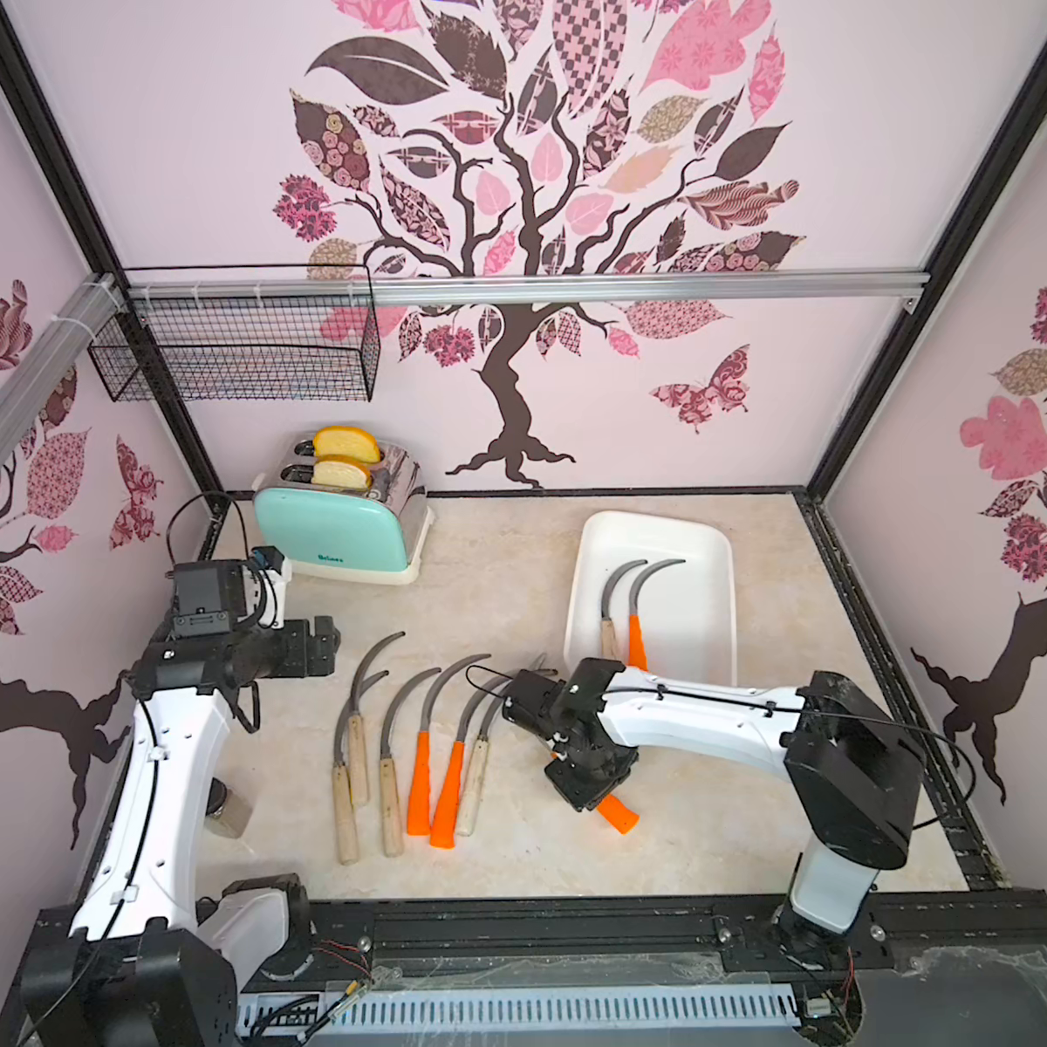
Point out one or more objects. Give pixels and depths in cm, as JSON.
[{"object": "mint green toaster", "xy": [376, 534], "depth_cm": 101.1}, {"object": "yellow bread slice", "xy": [369, 452], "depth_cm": 103.5}, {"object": "pale bread slice", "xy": [332, 475], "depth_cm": 99.9}, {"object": "wooden handle sickle", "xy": [344, 809], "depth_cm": 84.5}]
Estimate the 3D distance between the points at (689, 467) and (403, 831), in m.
0.851
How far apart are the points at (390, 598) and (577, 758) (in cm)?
50.1
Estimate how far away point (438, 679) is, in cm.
98.5
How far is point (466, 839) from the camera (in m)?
0.828
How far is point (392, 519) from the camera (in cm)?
99.4
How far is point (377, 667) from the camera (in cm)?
100.3
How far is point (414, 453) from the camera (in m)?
1.223
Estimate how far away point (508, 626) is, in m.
1.048
